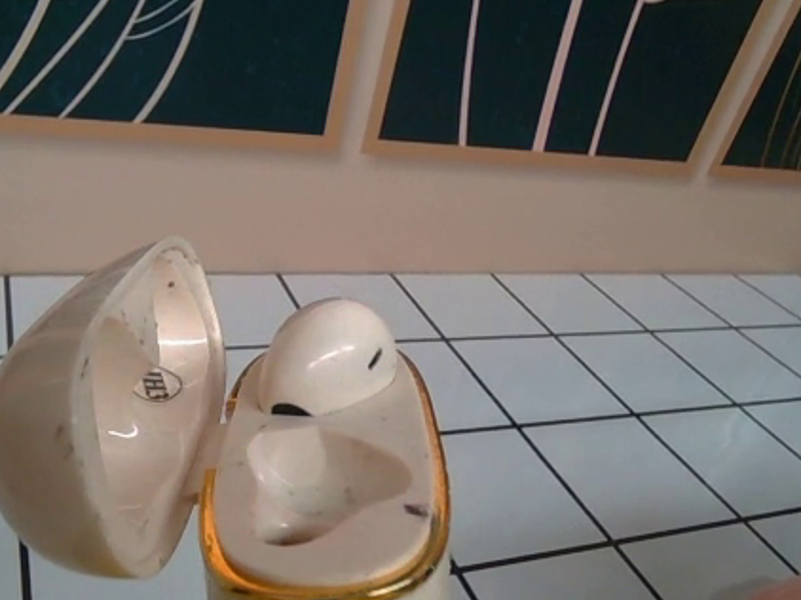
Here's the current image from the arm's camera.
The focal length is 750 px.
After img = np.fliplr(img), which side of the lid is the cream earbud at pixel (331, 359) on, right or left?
left
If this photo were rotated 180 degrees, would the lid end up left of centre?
no
